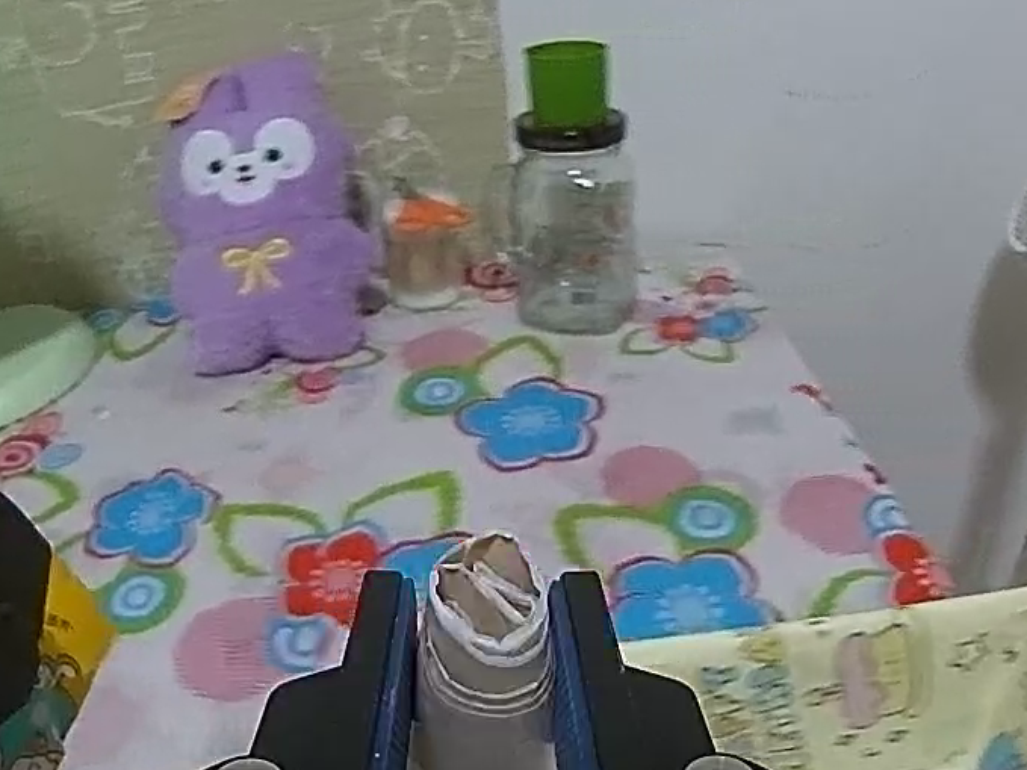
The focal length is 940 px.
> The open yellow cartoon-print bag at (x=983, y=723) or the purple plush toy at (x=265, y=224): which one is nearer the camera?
The closer one is the open yellow cartoon-print bag.
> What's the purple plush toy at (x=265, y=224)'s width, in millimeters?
I'd say 133 mm.
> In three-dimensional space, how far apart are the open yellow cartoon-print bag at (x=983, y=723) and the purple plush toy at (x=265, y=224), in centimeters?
Best guess: 50.1 cm.
